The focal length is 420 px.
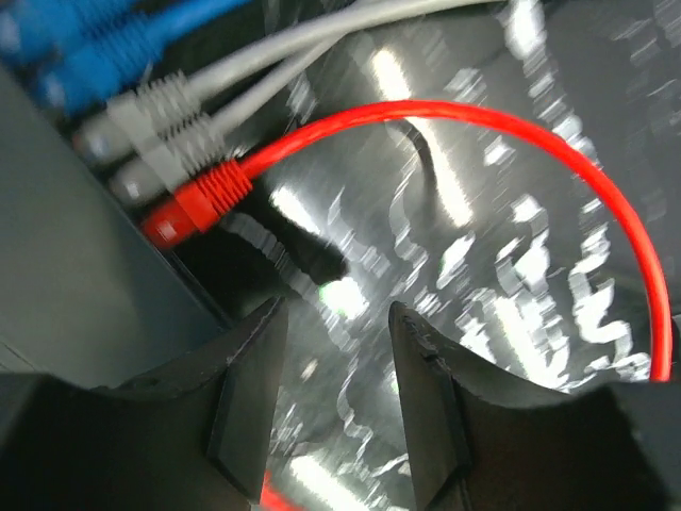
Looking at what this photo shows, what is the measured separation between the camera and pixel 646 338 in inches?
10.30

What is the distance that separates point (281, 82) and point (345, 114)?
24mm

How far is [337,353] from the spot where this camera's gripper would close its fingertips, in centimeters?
3.7

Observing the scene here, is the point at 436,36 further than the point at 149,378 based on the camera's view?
Yes

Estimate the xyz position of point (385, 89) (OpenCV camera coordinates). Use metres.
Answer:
(0.016, -0.063, 0.154)

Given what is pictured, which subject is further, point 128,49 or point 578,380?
point 578,380

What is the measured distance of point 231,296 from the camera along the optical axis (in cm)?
15.5

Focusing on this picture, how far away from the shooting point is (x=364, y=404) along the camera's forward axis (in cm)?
19.2

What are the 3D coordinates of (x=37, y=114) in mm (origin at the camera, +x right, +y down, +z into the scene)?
(-81, -39, 109)

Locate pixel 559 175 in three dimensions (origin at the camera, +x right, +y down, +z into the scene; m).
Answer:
(0.104, -0.040, 0.197)

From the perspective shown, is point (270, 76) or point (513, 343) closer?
point (270, 76)

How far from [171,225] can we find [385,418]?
0.440 ft

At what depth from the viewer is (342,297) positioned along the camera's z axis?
172 millimetres

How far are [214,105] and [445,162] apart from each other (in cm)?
9.3

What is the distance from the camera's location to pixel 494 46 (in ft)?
0.54

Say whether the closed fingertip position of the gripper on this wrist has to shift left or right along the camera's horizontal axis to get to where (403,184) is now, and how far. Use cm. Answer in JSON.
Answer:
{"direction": "right", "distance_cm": 2.7}

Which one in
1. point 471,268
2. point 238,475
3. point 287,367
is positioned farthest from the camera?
point 471,268

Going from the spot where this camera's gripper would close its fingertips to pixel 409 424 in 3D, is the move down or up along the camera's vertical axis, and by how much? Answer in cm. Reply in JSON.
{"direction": "down", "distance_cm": 2.6}

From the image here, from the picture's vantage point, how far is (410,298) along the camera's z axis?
0.18 m

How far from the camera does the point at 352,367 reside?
18.4 centimetres

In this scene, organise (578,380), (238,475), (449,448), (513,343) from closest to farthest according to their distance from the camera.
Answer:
(449,448) < (238,475) < (513,343) < (578,380)

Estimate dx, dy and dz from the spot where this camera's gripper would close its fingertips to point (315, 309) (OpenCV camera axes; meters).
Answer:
(-0.009, 0.001, 0.020)

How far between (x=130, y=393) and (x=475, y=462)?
53mm

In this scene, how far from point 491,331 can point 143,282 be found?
16.1 cm

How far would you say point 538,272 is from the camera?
0.21 m

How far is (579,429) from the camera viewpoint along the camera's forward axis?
4.0 centimetres

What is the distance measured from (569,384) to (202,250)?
22.4 centimetres
